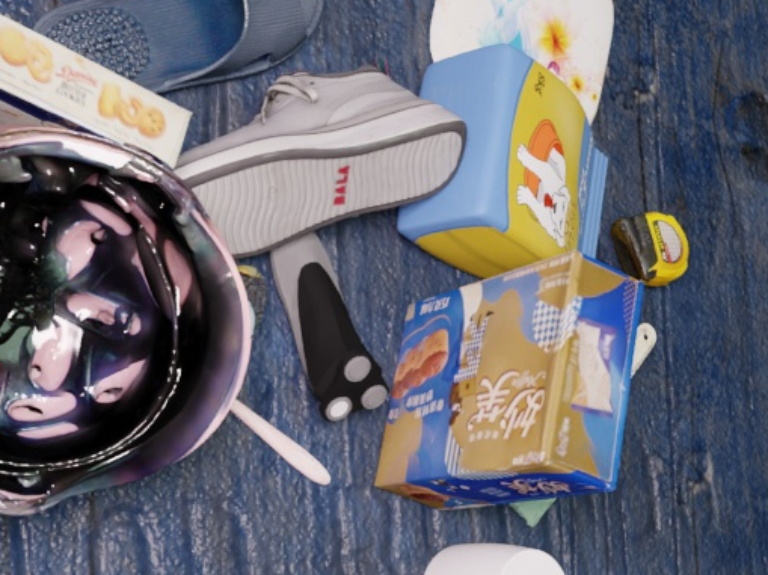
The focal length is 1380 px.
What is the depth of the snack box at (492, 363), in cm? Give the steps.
Edge pixels: (392, 377), (632, 375)
Real size across the view ~ 17.6 cm
Size in pixels = sqrt((632 - 392)**2 + (377 - 375)**2) = 240 px
Depth = focal length * real size / size in pixels = 1380 * 17.6 / 240 = 101.2 cm
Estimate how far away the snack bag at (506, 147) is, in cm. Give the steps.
Edge pixels: (495, 44), (495, 275)
Real size across the view ~ 19.0 cm
Size in pixels = 275 - 44 = 231 px
Depth = focal length * real size / size in pixels = 1380 * 19.0 / 231 = 113.5 cm
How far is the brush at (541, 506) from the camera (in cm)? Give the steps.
Edge pixels: (655, 329), (521, 518)
Real size across the view ~ 19.6 cm
Size in pixels = sqrt((655 - 521)**2 + (518 - 329)**2) = 232 px
Depth = focal length * real size / size in pixels = 1380 * 19.6 / 232 = 116.6 cm
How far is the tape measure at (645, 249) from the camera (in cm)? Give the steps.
Edge pixels: (614, 248), (689, 248)
Real size across the view ~ 6.6 cm
Size in pixels = 689 - 614 = 75 px
Depth = focal length * real size / size in pixels = 1380 * 6.6 / 75 = 121.4 cm
